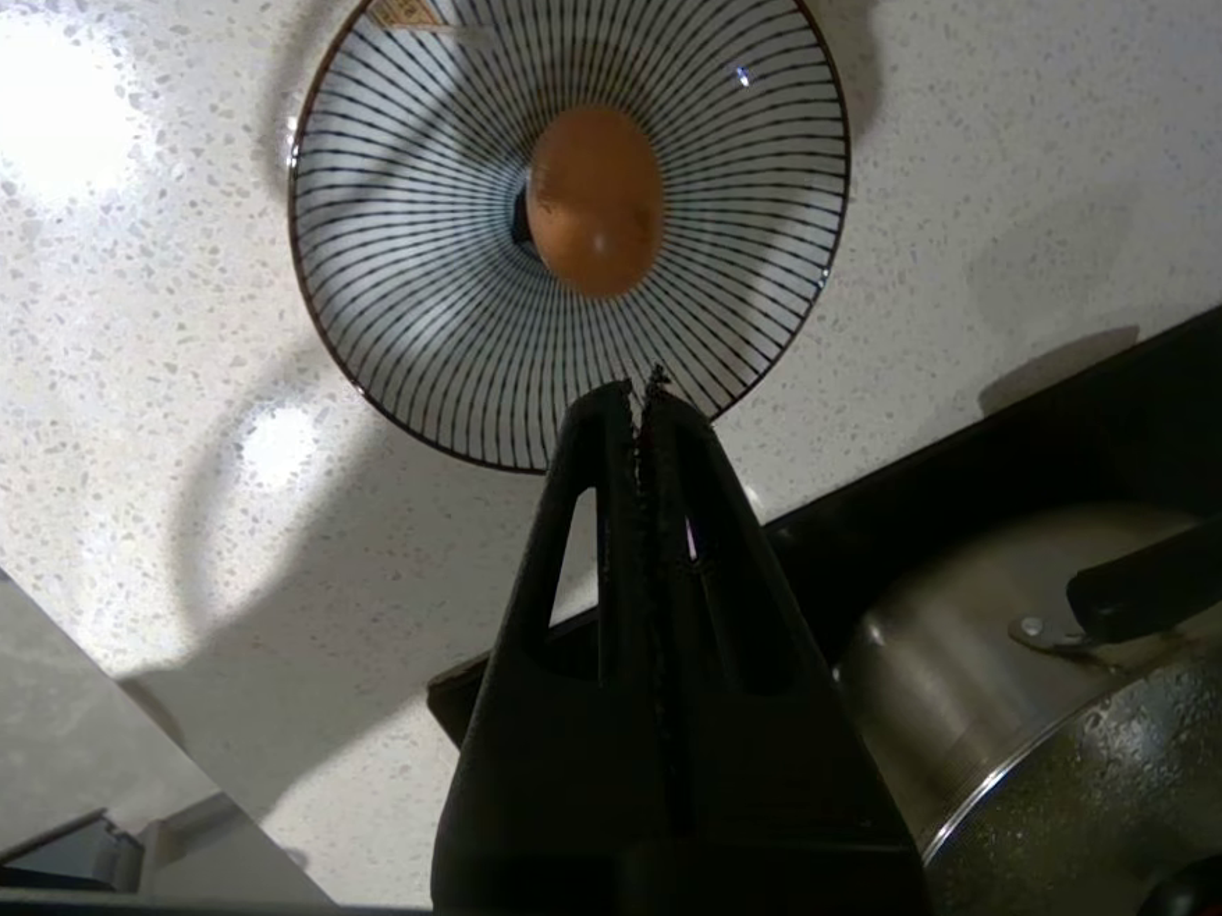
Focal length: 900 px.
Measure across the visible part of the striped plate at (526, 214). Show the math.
Real size ≈ 18.7 cm
Endpoints: (290, 214), (842, 214)
Size in the image = 842 - 290 = 552 px
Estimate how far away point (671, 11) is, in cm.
28.6
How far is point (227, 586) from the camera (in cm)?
35.3
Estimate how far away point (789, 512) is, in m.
0.401
